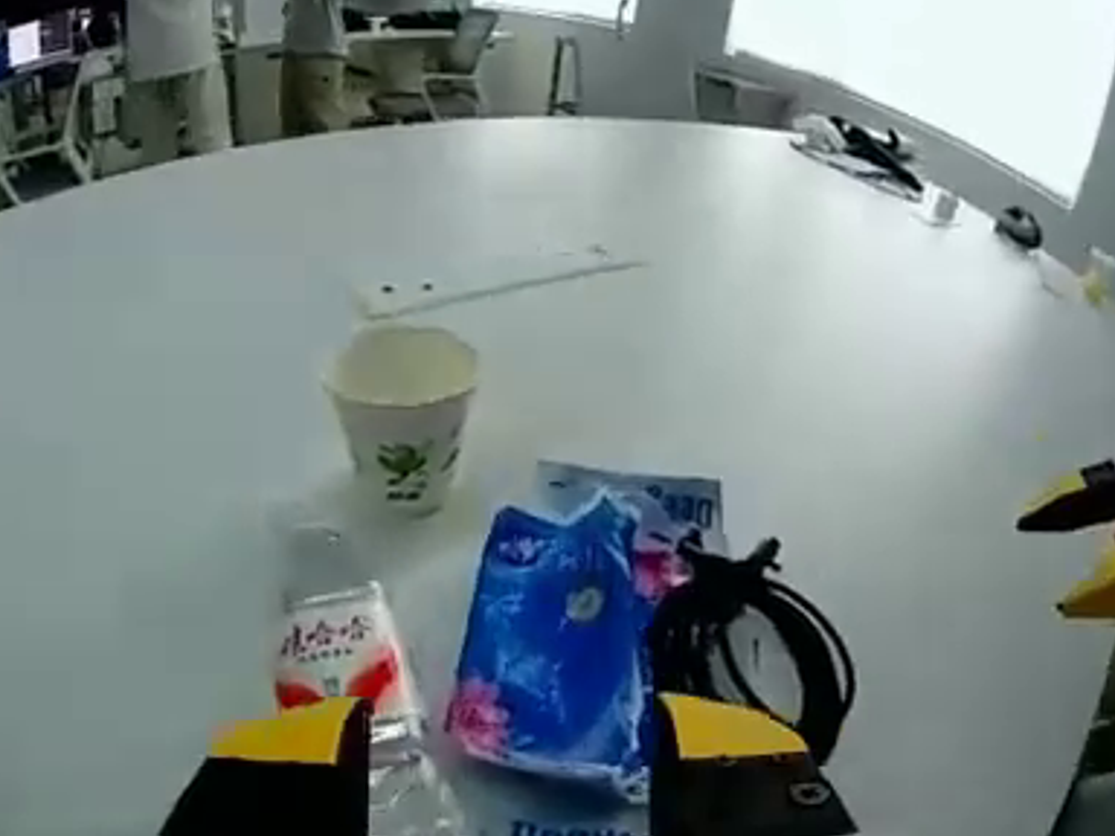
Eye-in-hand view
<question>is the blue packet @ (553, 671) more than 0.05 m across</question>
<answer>Yep.</answer>
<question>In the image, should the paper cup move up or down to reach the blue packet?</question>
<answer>down</answer>
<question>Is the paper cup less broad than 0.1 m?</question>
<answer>Yep.</answer>
